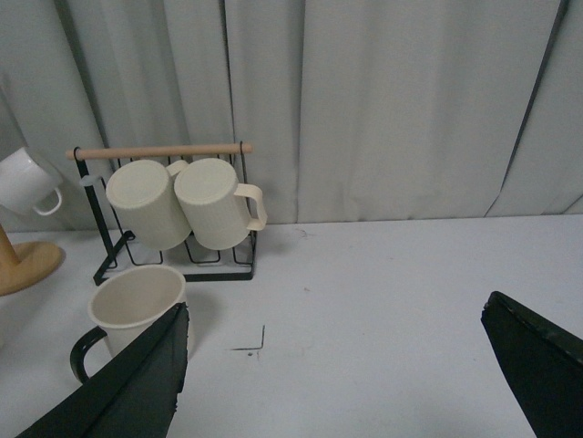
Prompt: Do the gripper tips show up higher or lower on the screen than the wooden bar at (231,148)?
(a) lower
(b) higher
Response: a

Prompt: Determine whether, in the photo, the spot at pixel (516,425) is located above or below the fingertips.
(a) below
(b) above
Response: a

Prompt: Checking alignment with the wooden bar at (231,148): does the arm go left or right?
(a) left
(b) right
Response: a

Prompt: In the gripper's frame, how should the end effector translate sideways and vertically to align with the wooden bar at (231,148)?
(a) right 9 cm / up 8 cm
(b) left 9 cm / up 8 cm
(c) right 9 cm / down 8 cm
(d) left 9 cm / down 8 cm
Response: d

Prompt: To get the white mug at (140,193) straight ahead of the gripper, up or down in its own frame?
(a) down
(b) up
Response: a

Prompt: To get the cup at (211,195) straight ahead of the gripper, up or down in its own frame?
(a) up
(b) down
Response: b

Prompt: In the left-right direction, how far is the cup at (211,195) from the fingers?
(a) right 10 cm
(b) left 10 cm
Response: b

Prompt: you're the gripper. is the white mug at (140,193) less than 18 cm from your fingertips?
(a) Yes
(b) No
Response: b

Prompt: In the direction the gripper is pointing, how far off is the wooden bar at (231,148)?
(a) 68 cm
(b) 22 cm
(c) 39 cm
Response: c

